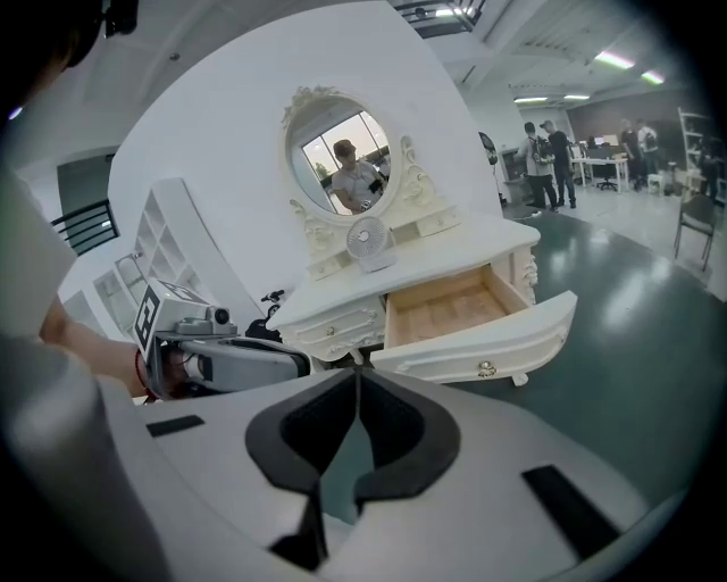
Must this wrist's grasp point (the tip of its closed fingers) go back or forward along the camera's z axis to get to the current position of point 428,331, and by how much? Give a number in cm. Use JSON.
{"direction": "forward", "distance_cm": 33.1}

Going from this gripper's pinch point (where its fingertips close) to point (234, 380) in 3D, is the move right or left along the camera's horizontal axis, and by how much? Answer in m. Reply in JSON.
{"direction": "left", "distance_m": 0.080}

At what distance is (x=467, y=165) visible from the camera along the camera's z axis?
590 mm

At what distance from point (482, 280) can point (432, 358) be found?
355 mm

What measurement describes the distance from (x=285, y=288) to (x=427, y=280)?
924mm

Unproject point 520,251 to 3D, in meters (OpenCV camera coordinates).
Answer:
(0.434, -0.101, 0.364)

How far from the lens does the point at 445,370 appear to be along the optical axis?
28.7 centimetres

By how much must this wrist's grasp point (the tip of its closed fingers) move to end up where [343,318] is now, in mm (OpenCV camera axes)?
(-54, 49, 465)

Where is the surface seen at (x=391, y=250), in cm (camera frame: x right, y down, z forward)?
(9.6, -12.4, 54.5)

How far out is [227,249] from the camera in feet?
3.359

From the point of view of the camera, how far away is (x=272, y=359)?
10.4cm

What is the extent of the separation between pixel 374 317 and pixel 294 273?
0.663m

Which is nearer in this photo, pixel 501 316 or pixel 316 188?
pixel 501 316

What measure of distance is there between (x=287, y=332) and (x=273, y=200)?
0.707 meters

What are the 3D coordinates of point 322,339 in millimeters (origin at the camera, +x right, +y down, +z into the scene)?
(-147, 187, 612)

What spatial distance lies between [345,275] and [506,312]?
566mm

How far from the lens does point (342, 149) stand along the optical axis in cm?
66.0

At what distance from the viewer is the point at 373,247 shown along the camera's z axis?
52.9 centimetres

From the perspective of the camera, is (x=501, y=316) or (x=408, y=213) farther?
(x=408, y=213)

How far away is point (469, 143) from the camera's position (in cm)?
54.5

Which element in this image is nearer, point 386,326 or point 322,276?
point 386,326

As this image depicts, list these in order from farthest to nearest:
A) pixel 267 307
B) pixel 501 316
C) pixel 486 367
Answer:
pixel 267 307, pixel 501 316, pixel 486 367

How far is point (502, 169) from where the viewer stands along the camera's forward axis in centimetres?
236.5

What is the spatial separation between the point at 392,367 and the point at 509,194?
4.249m

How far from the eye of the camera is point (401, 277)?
18.35 inches

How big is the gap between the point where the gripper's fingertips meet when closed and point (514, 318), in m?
0.284

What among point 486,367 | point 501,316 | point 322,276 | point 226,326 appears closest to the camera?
point 226,326
